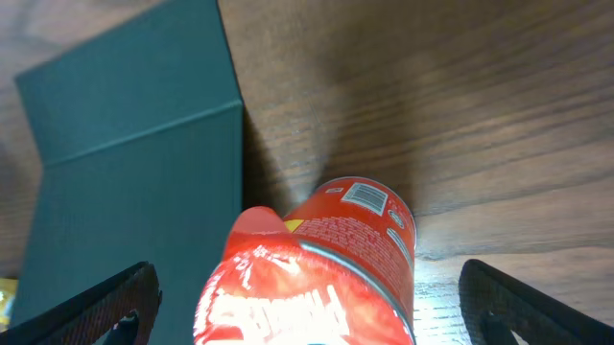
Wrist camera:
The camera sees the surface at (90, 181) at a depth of 9.2 inches.
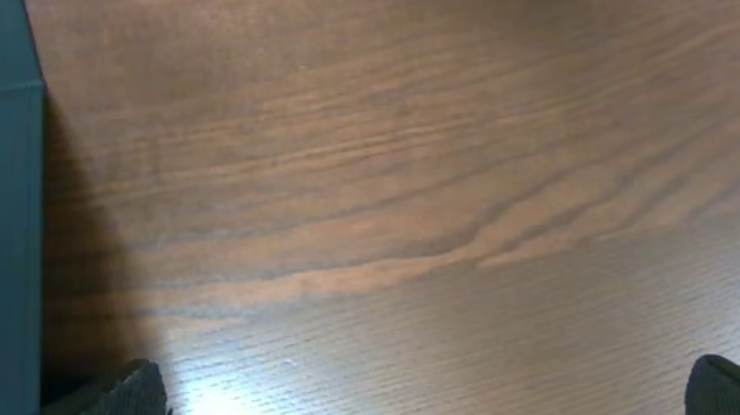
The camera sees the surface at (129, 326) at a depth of 12.0 inches.
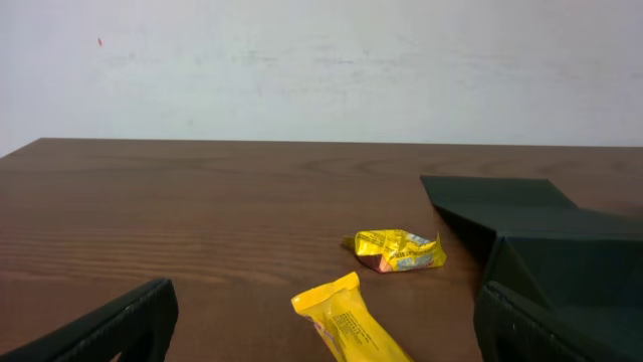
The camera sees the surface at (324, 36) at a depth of 21.8 inches.
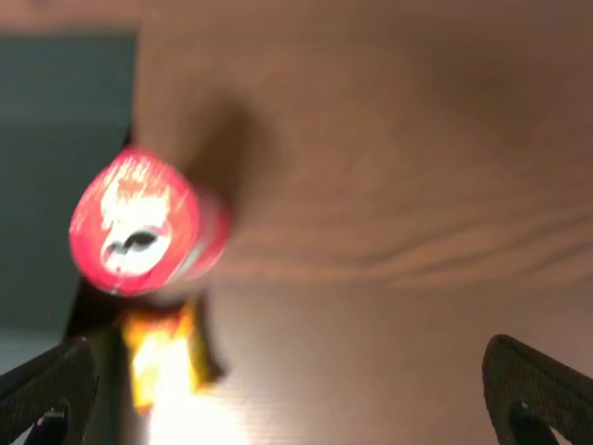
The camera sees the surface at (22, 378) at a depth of 2.9 inches.
